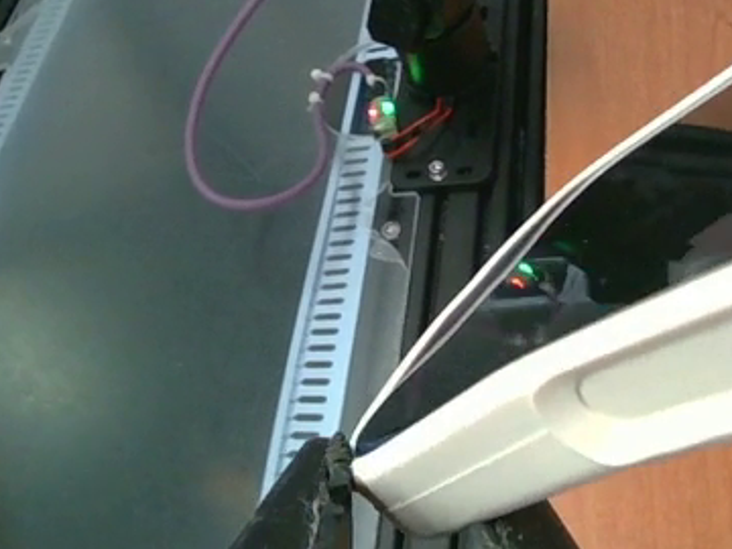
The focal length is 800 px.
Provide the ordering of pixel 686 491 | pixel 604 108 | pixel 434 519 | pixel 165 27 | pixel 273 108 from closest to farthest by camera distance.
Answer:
pixel 434 519 < pixel 686 491 < pixel 604 108 < pixel 273 108 < pixel 165 27

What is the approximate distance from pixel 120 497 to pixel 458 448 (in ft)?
1.516

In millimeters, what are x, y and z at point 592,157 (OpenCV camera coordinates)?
(145, -75, 500)

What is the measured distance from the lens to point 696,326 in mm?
59

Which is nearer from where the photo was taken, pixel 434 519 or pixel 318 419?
pixel 434 519

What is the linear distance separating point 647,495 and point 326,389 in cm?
18.9

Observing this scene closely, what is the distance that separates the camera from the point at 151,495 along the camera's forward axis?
0.492m

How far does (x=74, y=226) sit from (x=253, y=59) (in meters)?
0.197

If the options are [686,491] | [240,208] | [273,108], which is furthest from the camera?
[273,108]

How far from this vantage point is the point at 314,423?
0.476m

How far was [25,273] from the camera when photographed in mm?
624

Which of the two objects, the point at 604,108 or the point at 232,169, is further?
the point at 232,169

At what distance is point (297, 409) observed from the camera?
19.09 inches

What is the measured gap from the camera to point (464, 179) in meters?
0.511

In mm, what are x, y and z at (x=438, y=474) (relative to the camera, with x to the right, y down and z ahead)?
(7, 20, 82)

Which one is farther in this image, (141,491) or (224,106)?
(224,106)

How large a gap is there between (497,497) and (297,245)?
1.549 feet

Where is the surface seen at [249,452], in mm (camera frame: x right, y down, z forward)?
(-68, 104, 483)

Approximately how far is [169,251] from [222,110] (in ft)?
0.430

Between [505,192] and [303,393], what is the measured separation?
0.582 ft

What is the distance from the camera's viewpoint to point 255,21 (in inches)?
26.87

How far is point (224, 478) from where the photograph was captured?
480 millimetres

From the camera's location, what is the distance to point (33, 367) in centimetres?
57.3
